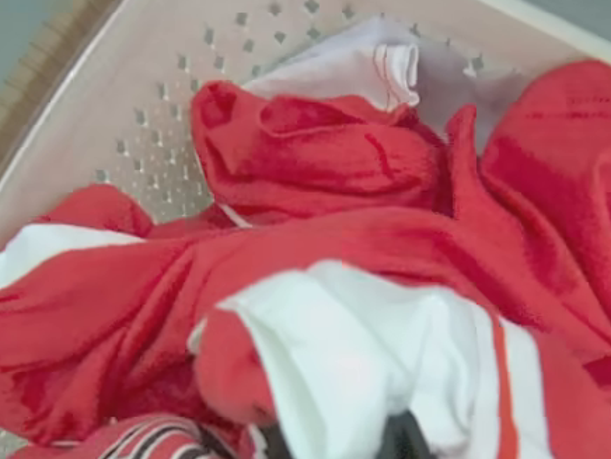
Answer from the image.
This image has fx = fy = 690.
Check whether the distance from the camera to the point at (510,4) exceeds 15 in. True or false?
False
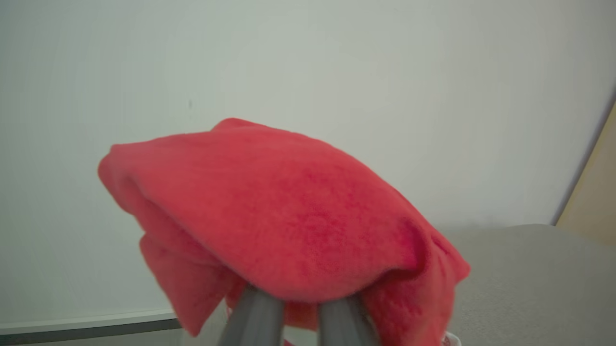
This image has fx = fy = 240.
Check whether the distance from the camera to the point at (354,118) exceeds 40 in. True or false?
False
